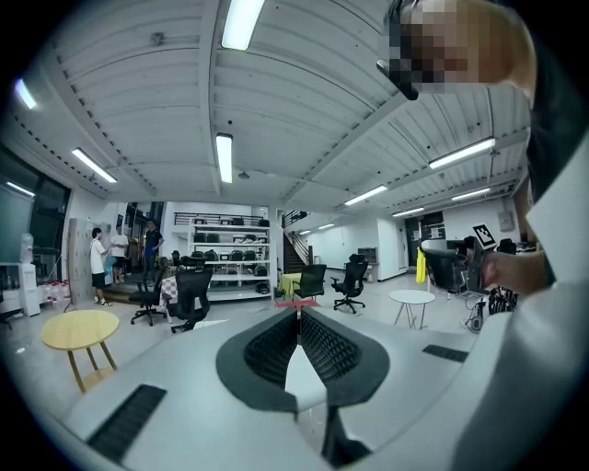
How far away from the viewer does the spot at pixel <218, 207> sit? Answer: 7.37m
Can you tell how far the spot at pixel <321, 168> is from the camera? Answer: 2.43m
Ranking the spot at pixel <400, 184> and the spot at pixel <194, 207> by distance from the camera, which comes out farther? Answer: the spot at pixel <194, 207>
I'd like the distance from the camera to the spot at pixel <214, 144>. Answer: 1.73m
